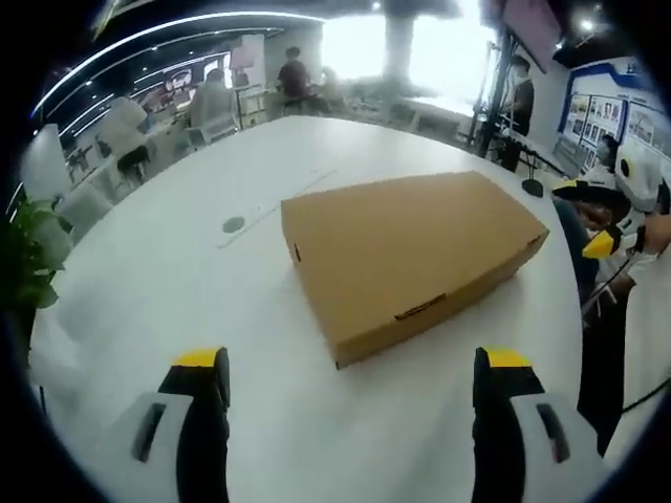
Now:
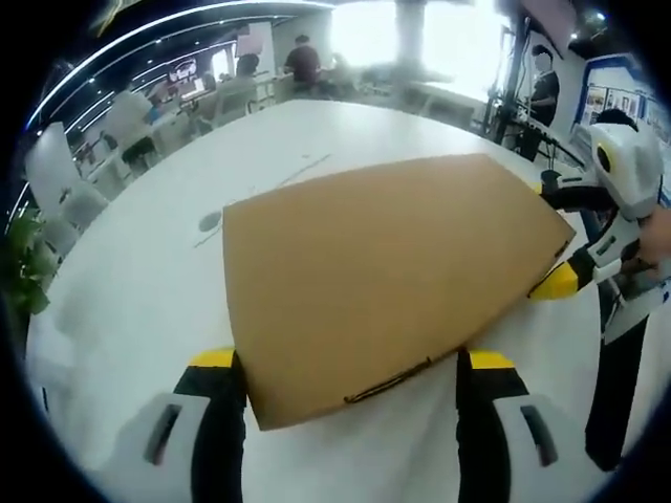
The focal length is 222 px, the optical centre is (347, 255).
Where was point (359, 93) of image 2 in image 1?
[348, 109]
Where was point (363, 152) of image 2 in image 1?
[364, 168]
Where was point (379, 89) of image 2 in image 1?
[367, 104]
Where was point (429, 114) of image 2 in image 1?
[416, 130]
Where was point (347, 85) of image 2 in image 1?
[337, 100]
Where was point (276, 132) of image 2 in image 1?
[280, 147]
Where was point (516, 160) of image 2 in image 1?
[501, 174]
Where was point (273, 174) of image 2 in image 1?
[285, 186]
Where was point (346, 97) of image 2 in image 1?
[336, 113]
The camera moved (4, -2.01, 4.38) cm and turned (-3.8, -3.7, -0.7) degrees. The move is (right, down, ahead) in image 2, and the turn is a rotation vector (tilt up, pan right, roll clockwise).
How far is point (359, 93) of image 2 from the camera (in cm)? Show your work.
In image 1: (348, 109)
Lens distortion: too large to triangulate
Depth ≈ 301.5 cm
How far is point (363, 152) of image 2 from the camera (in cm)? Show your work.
In image 1: (364, 168)
Lens distortion: too large to triangulate
Depth ≈ 40.7 cm
